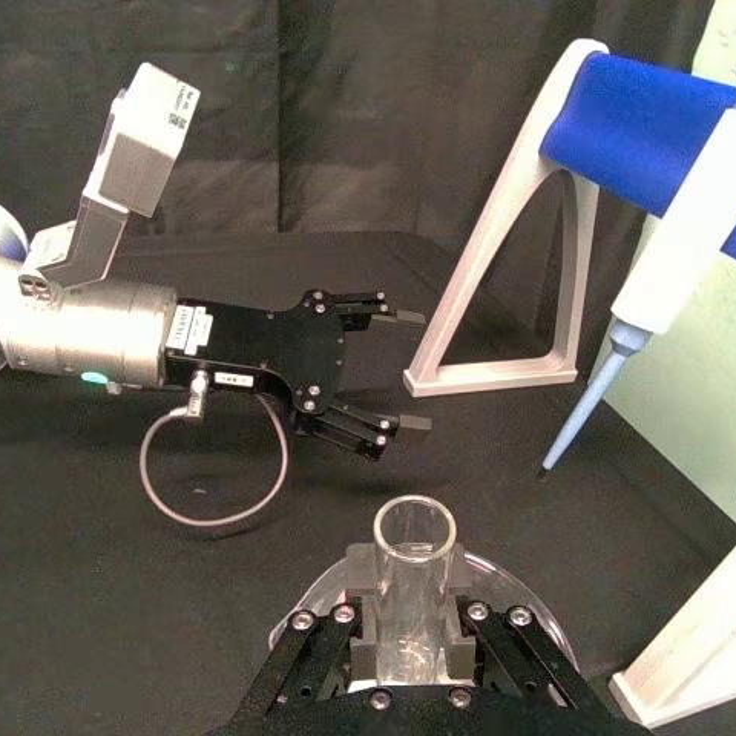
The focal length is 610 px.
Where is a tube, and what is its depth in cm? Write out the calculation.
Position in the image: (413, 525)
Edges: (376, 590), (445, 590)
Size in the image = 445 − 376 = 69 px
Actual size ≈ 1.6 cm
Depth = focal length × actual size / size in the image = 610 × 1.6 / 69 = 14.1 cm
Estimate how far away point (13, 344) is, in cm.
30.2
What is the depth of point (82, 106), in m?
0.621
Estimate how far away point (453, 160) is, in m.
0.763
